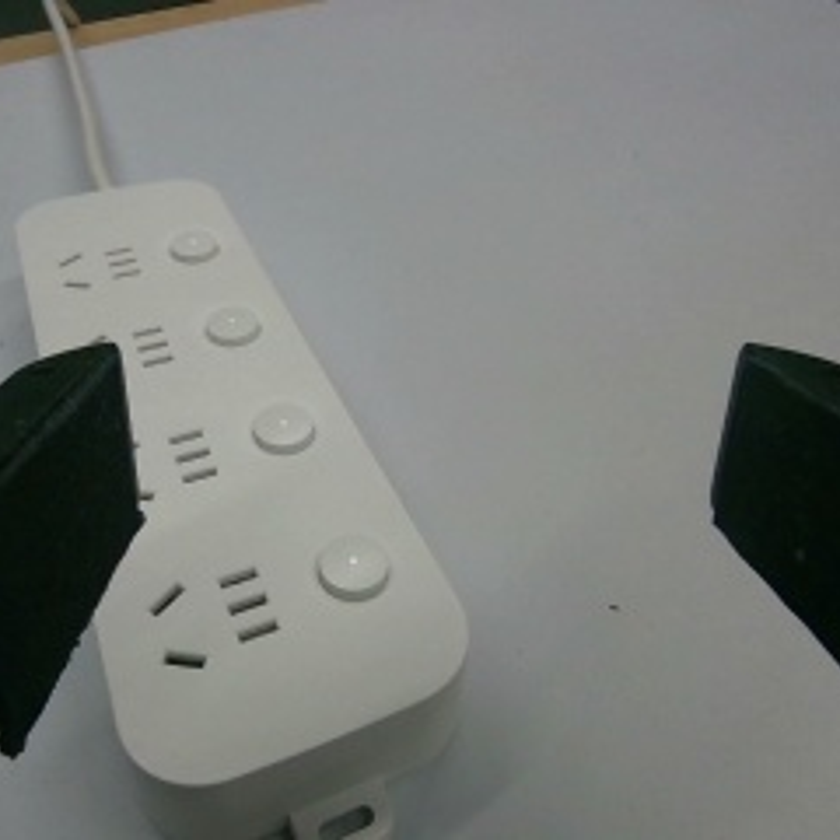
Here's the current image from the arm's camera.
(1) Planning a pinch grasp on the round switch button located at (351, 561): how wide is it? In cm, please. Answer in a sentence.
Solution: I'd say 1.4 centimetres.
